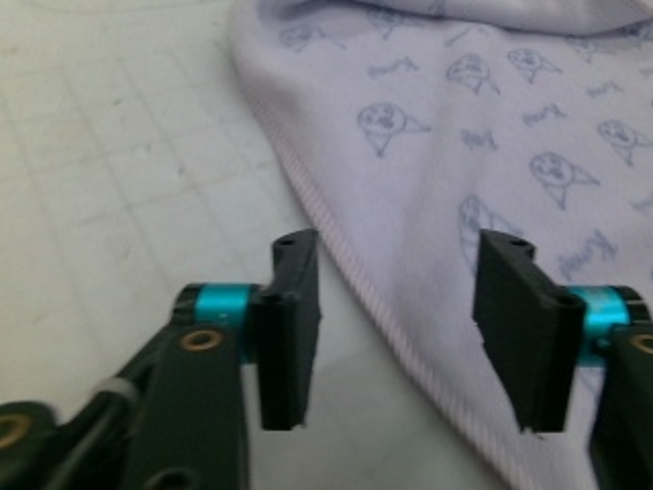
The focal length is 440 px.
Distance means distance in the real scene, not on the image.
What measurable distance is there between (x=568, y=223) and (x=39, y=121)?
7.24 inches

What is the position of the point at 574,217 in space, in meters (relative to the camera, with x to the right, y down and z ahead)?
(0.092, -0.010, 0.159)

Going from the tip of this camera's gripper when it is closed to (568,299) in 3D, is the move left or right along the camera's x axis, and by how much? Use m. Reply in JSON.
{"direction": "right", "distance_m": 0.023}

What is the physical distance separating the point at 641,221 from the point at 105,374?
0.608ft

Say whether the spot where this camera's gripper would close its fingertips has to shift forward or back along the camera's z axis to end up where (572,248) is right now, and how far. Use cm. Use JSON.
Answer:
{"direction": "forward", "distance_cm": 3.6}

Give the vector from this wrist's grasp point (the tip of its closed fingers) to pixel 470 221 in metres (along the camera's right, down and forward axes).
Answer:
(0.030, -0.015, 0.028)

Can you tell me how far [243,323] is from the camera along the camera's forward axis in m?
0.077

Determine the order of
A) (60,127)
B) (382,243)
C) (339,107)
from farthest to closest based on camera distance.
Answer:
(339,107), (60,127), (382,243)

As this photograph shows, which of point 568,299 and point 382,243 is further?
point 382,243

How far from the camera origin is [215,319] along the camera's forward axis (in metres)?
0.078

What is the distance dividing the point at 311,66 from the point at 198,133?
5.7cm

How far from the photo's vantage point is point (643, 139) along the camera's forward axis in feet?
0.635

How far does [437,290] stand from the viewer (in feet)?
0.377

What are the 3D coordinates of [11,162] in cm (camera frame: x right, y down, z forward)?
(-9.3, -2.5, 13.7)

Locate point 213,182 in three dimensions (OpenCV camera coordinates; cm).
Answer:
(-3.6, -2.0, 14.4)

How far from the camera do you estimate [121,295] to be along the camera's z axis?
0.386 feet

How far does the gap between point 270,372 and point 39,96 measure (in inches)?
5.43

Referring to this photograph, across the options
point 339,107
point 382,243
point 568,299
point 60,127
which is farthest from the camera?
point 339,107

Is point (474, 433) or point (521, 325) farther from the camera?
point (474, 433)

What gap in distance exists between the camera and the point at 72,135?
146 mm

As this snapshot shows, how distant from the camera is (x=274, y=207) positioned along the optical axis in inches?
5.59

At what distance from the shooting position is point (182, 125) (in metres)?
0.157

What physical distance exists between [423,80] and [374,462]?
152 mm

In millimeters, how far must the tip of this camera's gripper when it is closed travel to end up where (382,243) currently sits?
15

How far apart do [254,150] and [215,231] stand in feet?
0.123

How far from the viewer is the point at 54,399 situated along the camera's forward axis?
101 mm

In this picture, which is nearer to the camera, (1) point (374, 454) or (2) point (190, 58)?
(1) point (374, 454)
